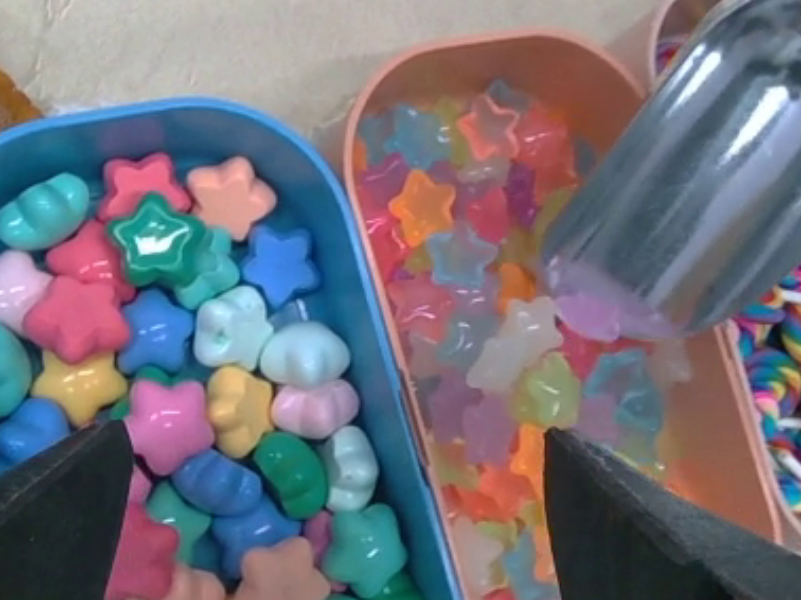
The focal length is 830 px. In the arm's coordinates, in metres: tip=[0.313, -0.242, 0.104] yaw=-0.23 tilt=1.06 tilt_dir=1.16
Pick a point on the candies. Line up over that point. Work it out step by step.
Candies: pixel (208, 497)
Spot straight below the gripper: (264, 454)
Error right in the picture ≈ -0.014 m
Error up in the picture ≈ -0.010 m
Picture right, in the arm's axes = (cos(yaw), sin(yaw)) = (cos(-0.23), sin(-0.23)) = (0.974, -0.228)
Picture up, in the arm's axes = (-sin(yaw), cos(yaw)) = (0.228, 0.974)
Move = error right × picture right + error up × picture up = -0.014 × (0.974, -0.228) + (-0.010) × (0.228, 0.974) = (-0.016, -0.007) m
Target = tip + move = (0.313, -0.242) + (-0.016, -0.007) = (0.297, -0.249) m
Distance to move = √((-0.016)² + (-0.007)²) = 0.017 m
Lined up already (within 0.02 m)? 0.017 < 0.02, so yes
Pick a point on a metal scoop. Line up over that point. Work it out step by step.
Metal scoop: pixel (736, 155)
Spot straight below the gripper: (264, 454)
Error right in the picture ≈ 0.097 m
Error up in the picture ≈ 0.068 m
Picture right, in the arm's axes = (cos(yaw), sin(yaw)) = (cos(-0.23), sin(-0.23)) = (0.974, -0.228)
Picture up, in the arm's axes = (-sin(yaw), cos(yaw)) = (0.228, 0.974)
Move = error right × picture right + error up × picture up = 0.097 × (0.974, -0.228) + 0.068 × (0.228, 0.974) = (0.110, 0.044) m
Target = tip + move = (0.313, -0.242) + (0.110, 0.044) = (0.423, -0.198) m
Distance to move = √(0.110² + 0.044²) = 0.118 m
Lined up already (within 0.02 m)? 0.118 ≥ 0.02, so no
